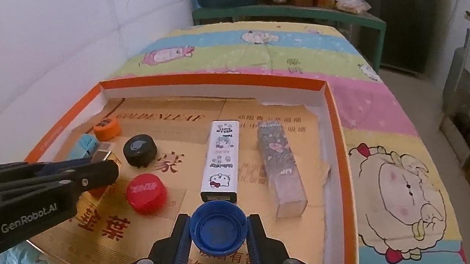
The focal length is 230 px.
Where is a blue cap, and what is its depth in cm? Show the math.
Position in the image: (217, 224)
Edges: (218, 200), (218, 256)
Size in the image = 256 − 200 = 56 px
Physical size ≈ 2.9 cm
Distance = focal length × physical size ÷ size in the image = 230 × 2.9 ÷ 56 = 11.9 cm
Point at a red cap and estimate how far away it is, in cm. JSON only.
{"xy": [147, 191], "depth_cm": 15.9}
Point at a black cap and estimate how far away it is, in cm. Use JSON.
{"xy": [141, 147], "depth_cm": 18.9}
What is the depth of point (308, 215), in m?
0.146
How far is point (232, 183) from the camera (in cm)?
15.5
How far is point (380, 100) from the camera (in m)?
0.240
